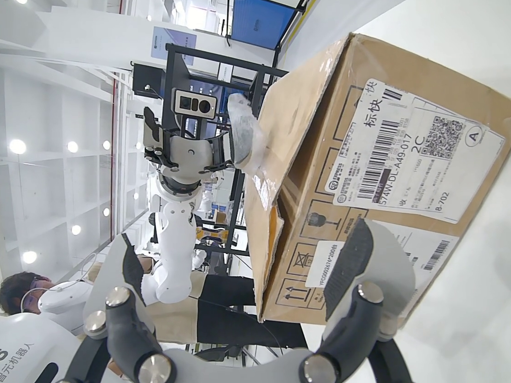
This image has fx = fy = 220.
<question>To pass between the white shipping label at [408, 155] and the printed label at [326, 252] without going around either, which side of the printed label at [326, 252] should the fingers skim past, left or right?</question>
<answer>right</answer>
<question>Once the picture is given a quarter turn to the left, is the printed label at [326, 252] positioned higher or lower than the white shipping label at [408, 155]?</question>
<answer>lower</answer>
